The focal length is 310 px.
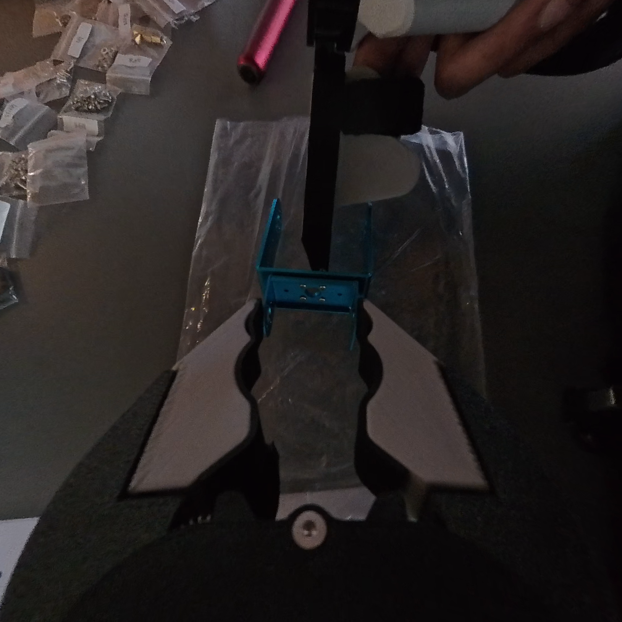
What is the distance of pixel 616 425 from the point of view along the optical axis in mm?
153

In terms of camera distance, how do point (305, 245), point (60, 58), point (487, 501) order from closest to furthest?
1. point (487, 501)
2. point (305, 245)
3. point (60, 58)

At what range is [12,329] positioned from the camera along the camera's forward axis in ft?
0.655

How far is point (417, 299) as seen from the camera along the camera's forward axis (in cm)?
18.3

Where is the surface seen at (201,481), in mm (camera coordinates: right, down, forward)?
(-22, 35, 60)

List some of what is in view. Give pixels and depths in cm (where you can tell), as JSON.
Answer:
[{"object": "blue metal bracket", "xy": [312, 295], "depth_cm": 14.9}, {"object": "magenta metal rod", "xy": [272, 23], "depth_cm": 24.2}, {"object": "dark table", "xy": [126, 321], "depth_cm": 19.5}, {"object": "clear plastic bag", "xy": [241, 210]}]

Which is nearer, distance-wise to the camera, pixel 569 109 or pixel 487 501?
pixel 487 501

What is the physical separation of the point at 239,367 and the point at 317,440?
0.305 ft

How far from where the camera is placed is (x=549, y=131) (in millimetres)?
211

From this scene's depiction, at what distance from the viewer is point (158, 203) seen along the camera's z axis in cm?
22.1

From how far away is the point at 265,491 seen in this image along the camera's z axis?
6.13 inches

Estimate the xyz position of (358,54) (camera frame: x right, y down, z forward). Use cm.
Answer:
(2.3, -12.3, 15.9)

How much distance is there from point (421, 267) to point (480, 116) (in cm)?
12.0

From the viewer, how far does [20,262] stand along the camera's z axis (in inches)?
8.47

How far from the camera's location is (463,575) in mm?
43

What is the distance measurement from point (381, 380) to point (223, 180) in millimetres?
191

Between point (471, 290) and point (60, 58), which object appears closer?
point (471, 290)

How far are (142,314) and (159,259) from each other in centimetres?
3.9
